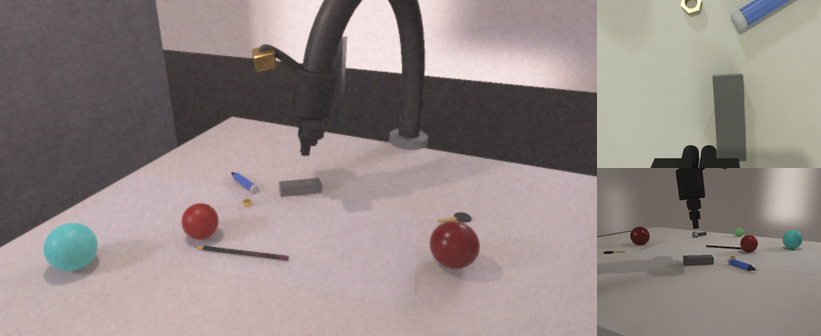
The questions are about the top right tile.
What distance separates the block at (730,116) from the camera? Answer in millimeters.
The block at (730,116) sits about 226 mm away.
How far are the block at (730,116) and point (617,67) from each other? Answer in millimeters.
Best guess: 112 mm.
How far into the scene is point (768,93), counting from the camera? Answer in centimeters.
Depth: 24.5 cm.
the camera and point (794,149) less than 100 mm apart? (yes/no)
no
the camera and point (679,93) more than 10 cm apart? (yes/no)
yes
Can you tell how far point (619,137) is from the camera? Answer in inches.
Approximately 9.9 in.
